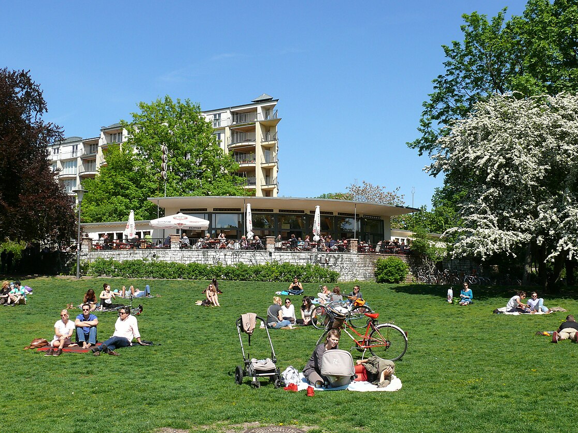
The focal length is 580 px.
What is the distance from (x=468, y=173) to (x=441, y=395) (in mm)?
19612

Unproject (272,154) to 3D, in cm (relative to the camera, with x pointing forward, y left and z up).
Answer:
(6596, 183, 711)

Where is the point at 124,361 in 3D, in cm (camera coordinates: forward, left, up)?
(1248, 354, -312)

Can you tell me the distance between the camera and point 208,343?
1477 cm

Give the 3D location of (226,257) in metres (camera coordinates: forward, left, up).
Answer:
(33.16, 3.55, -2.33)

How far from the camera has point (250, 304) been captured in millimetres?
22889

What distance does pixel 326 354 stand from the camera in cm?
994

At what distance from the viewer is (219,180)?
51.1 m

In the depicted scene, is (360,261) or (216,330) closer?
(216,330)

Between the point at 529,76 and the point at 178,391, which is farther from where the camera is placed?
the point at 529,76

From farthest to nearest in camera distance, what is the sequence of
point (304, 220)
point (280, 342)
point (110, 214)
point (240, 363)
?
point (110, 214) > point (304, 220) > point (280, 342) > point (240, 363)

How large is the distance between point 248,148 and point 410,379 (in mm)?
57311

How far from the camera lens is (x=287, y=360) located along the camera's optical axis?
1225 centimetres

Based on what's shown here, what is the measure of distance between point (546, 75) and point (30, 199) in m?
27.6

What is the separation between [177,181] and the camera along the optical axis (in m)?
50.1

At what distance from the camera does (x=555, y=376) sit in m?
10.0

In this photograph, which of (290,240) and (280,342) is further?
(290,240)

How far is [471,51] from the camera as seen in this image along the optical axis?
31978 mm

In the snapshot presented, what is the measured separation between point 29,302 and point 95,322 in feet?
36.0

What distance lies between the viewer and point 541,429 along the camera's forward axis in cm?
717

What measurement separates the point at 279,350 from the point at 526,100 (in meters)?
19.5

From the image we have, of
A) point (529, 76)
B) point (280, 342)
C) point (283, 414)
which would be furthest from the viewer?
point (529, 76)

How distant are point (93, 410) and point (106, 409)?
0.20m
